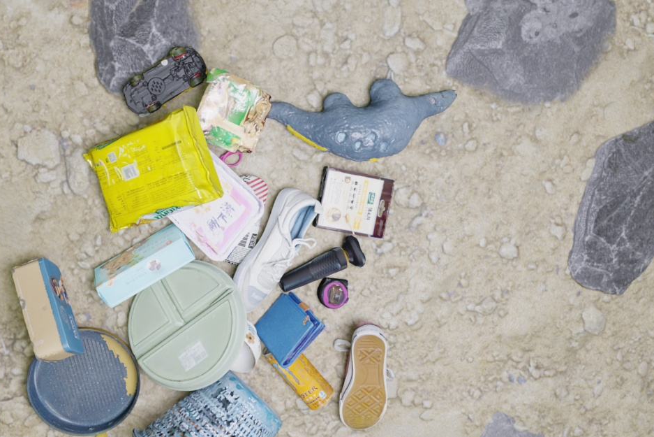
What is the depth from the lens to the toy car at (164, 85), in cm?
110.2
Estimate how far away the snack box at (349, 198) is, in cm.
116.7
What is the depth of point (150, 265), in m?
1.093
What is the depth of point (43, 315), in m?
1.053
